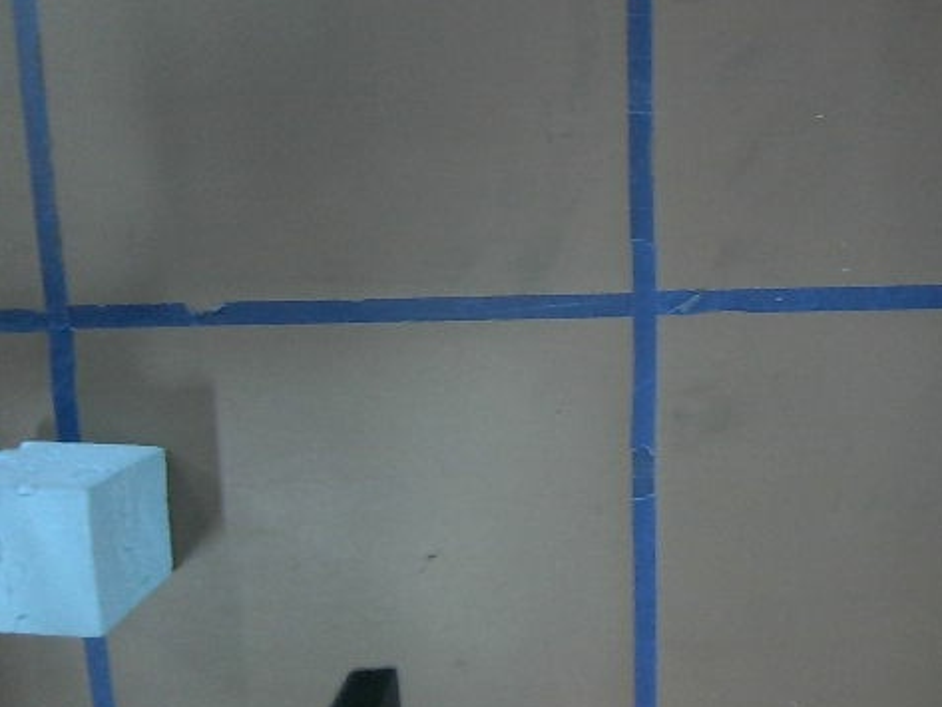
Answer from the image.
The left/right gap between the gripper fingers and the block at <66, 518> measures 21 cm left.
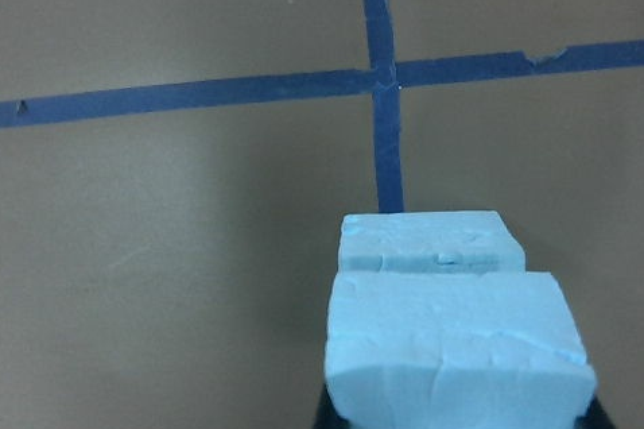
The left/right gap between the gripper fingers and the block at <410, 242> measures 1 cm left.
